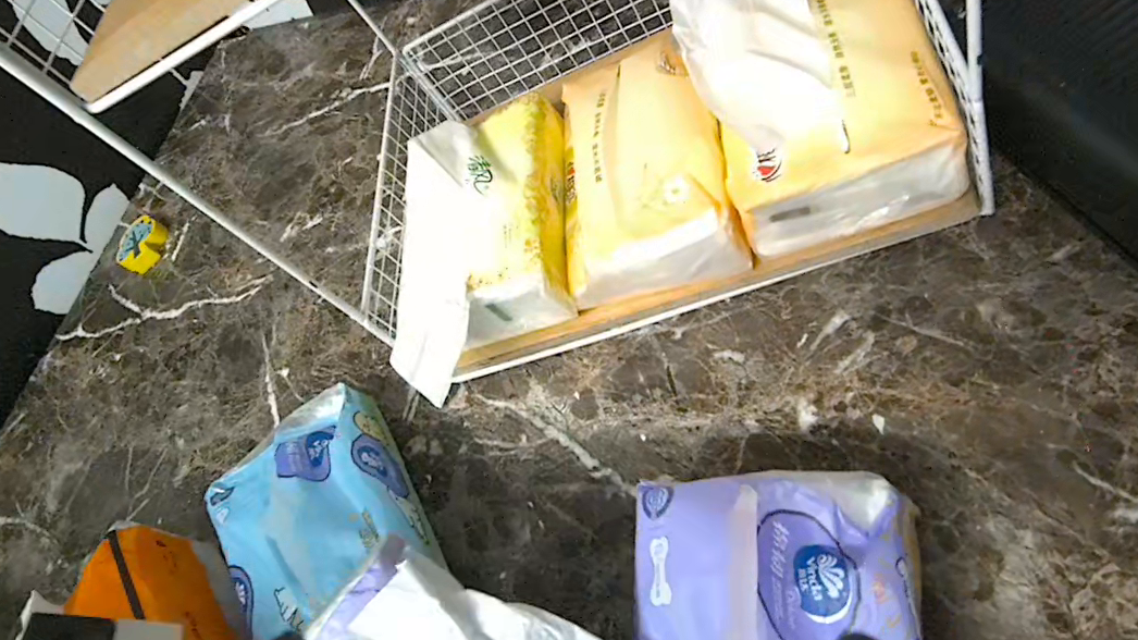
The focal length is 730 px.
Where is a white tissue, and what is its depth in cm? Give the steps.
Position in the image: (749, 32)
Endpoints: (690, 73), (816, 22)
Size in the image = sqrt((816 - 690)**2 + (73 - 22)**2) = 136 px
Actual size ~ 6.2 cm
Distance = focal length * actual size / size in the image = 730 * 6.2 / 136 = 33.3 cm
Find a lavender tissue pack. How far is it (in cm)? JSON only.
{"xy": [778, 563], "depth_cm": 25.0}
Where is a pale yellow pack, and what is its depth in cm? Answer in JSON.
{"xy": [857, 177], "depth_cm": 31.2}
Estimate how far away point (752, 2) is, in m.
0.361
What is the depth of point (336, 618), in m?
0.262
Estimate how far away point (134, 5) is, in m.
0.271
